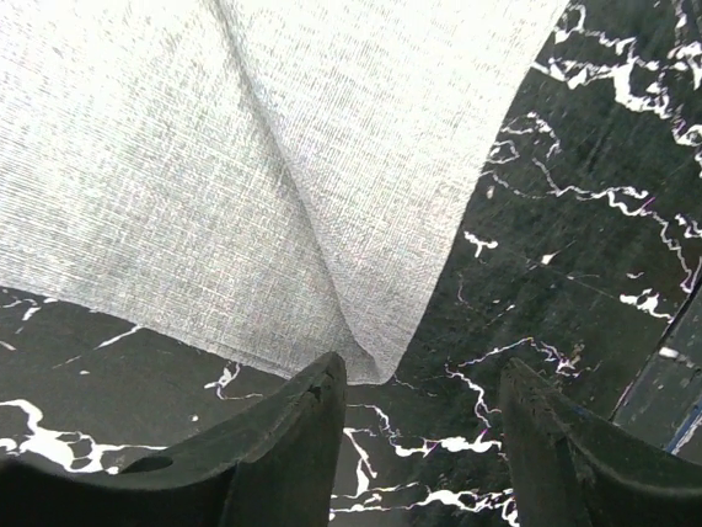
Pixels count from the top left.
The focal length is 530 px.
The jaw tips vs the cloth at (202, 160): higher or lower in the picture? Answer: lower
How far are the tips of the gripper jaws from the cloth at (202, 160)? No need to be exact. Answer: 9 centimetres
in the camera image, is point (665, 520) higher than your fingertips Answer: no
